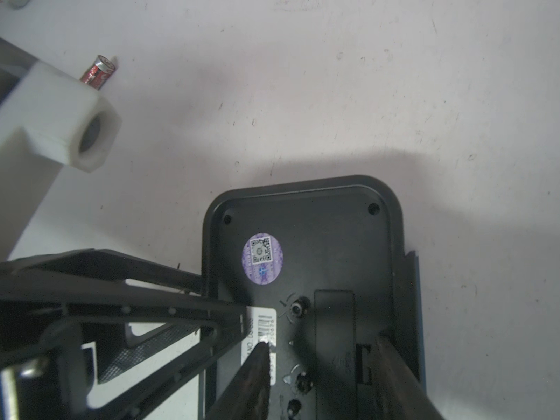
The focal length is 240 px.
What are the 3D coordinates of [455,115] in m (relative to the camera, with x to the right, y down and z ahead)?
(0.095, -0.048, 0.122)

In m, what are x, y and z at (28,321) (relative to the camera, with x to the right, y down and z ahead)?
(-0.078, 0.032, 0.078)

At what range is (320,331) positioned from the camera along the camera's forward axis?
109mm

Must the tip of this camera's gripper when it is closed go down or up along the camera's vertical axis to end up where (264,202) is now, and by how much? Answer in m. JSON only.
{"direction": "up", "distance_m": 0.056}

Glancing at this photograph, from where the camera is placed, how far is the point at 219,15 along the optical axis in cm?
20.3

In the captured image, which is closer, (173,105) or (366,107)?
(366,107)

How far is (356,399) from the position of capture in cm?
10.0

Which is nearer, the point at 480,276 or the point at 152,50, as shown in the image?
the point at 480,276

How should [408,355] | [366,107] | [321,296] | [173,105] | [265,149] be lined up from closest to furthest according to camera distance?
[408,355]
[321,296]
[366,107]
[265,149]
[173,105]

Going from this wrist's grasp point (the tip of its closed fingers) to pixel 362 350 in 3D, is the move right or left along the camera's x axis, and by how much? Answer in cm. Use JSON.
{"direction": "right", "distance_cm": 2.9}

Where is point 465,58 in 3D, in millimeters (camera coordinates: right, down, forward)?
(103, -78, 124)

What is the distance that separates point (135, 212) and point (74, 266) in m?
0.107

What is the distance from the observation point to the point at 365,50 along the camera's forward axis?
14.8 cm

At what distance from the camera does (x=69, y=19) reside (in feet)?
0.956

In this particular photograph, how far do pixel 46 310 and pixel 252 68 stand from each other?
17.3 cm

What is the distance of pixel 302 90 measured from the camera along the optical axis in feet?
0.528

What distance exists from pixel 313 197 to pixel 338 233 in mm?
21

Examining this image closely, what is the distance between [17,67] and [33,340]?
0.302 ft

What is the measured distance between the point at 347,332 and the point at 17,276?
12.5cm

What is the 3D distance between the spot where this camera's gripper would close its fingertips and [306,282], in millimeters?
30

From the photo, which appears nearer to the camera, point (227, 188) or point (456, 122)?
point (456, 122)

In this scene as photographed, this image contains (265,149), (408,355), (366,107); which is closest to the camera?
(408,355)

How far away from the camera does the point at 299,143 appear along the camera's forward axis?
15.6 cm

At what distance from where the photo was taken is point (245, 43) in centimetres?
18.7

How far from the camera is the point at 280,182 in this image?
0.157m

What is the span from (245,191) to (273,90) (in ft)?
0.258

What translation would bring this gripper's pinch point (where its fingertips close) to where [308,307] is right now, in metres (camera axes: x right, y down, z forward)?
(0.007, -0.008, 0.021)
